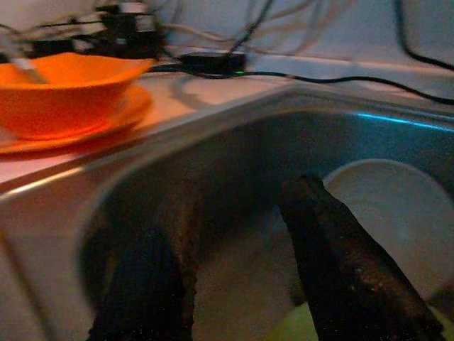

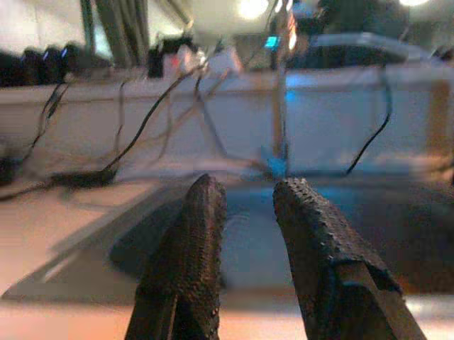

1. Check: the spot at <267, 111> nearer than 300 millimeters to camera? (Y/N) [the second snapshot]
N
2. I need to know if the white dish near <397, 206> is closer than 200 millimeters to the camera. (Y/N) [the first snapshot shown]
N
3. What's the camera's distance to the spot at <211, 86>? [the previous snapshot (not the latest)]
Close to 463 millimeters.
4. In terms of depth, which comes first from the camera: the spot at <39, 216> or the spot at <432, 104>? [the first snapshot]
The spot at <39, 216>, I think.
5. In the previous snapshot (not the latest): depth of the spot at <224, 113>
Roughly 337 millimeters from the viewpoint.
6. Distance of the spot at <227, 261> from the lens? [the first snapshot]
About 350 millimeters from the camera.
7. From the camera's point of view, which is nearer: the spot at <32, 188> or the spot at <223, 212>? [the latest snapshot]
Closer: the spot at <223, 212>
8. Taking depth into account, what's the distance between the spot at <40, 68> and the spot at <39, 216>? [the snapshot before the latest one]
I'd say 236 millimeters.
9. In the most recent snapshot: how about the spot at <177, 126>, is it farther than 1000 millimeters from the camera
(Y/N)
N
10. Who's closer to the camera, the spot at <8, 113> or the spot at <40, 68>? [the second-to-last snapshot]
Looks like the spot at <8, 113>.
